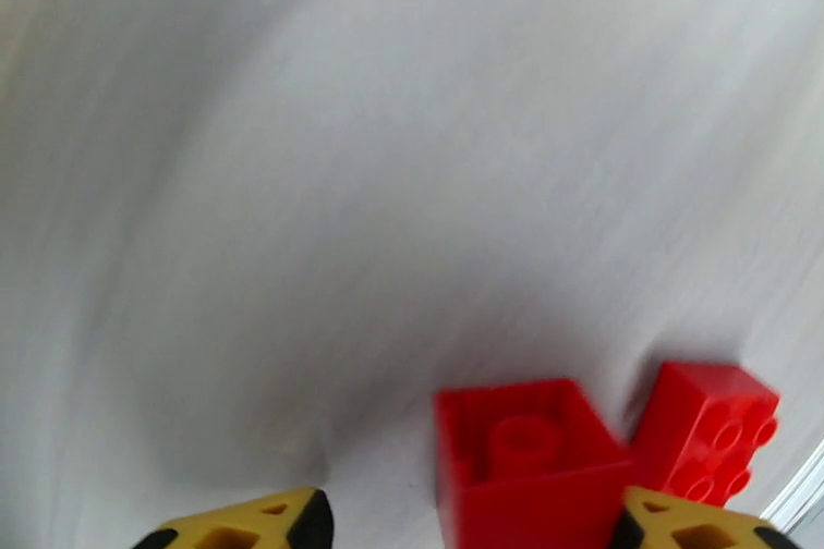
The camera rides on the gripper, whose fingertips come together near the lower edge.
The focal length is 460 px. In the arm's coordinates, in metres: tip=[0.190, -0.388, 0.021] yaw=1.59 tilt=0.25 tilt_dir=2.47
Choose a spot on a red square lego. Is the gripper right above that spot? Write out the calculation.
Red square lego: at (523, 489)
Going straight down, the gripper lands at: (462, 520)
Offset right in the image ≈ 0.005 m
Offset up in the image ≈ 0.025 m
Image right, in the arm's axes = (cos(yaw), sin(yaw)) = (cos(1.59), sin(1.59)) = (-0.019, 1.000)
Image up, in the arm's axes = (-sin(yaw), cos(yaw)) = (-1.000, -0.019)
Move = offset right × image right + offset up × image up = 0.005 × (-0.019, 1.000) + 0.025 × (-1.000, -0.019) = (-0.025, 0.005) m
Target = tip + move = (0.190, -0.388) + (-0.025, 0.005) = (0.165, -0.383) m
Distance to move = √((-0.025)² + 0.005²) = 0.025 m
Lined up (within 0.02 m)? 0.025 ≥ 0.02, so no
